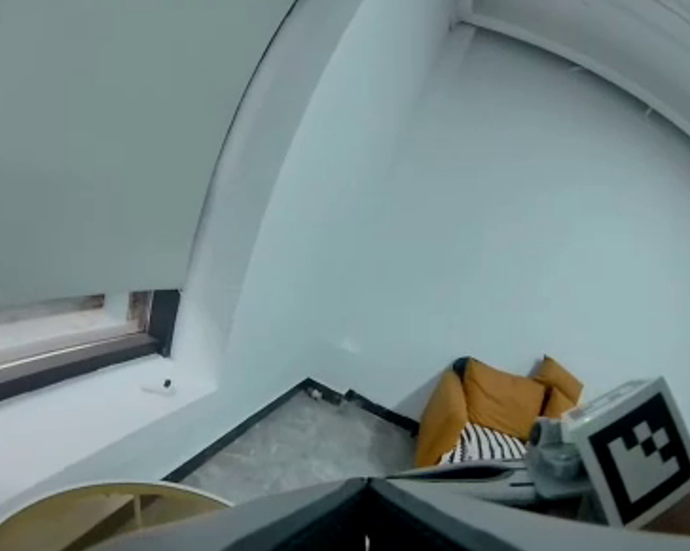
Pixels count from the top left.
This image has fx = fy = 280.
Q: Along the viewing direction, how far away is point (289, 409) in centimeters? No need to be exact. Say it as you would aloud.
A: One hundred fifty-two centimetres
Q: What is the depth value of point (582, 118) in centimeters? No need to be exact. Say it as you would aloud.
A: One hundred forty-five centimetres
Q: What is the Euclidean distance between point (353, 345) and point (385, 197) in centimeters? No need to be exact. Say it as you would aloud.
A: Ninety-five centimetres
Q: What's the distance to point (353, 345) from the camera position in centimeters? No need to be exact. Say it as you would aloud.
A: One hundred eighty centimetres
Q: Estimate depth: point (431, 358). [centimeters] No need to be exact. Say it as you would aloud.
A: One hundred sixty-seven centimetres
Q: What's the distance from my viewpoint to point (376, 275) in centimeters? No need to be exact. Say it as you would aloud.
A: One hundred seventy-seven centimetres
